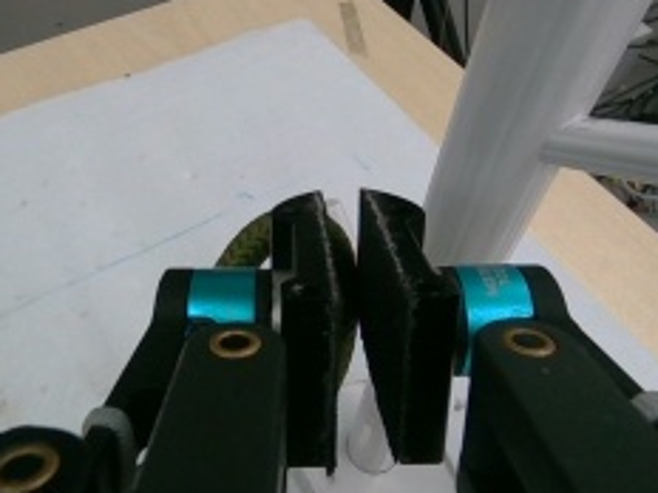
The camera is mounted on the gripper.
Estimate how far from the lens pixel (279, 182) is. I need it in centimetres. 33.6cm
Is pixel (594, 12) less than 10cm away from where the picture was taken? yep
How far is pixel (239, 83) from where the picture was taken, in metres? 0.384m
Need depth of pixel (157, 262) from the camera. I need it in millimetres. 299mm
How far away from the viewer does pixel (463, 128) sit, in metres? 0.105m
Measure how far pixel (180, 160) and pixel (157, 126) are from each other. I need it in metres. 0.032m
